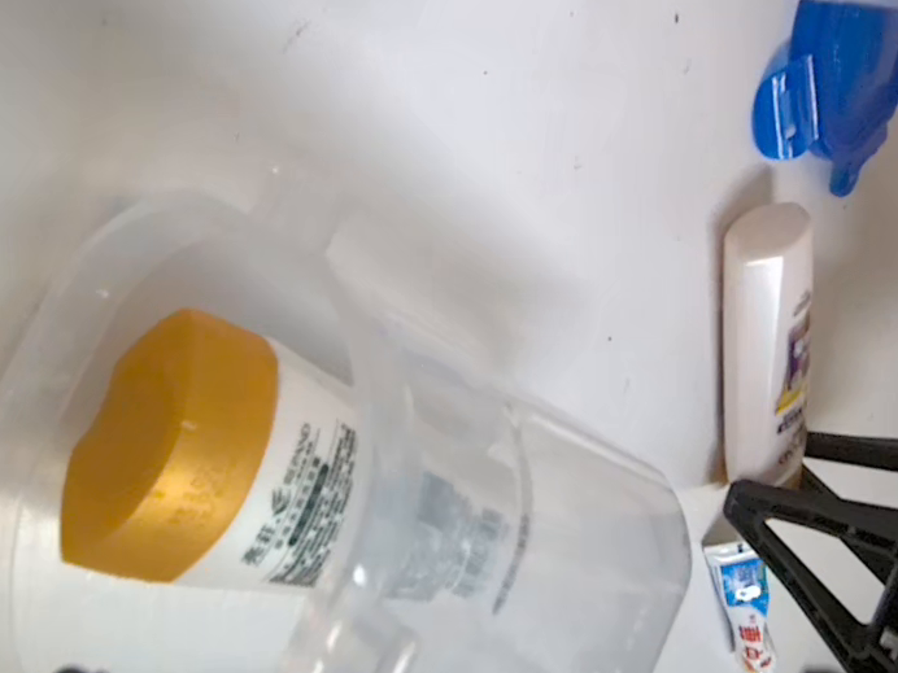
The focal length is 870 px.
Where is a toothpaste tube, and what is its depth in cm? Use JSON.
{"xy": [735, 563], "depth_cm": 36.7}
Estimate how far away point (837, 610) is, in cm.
32.8
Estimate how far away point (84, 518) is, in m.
0.14
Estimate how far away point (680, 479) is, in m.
0.32
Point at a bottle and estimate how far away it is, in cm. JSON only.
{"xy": [770, 234], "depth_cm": 30.2}
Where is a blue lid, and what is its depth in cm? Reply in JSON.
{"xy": [831, 92], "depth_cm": 31.6}
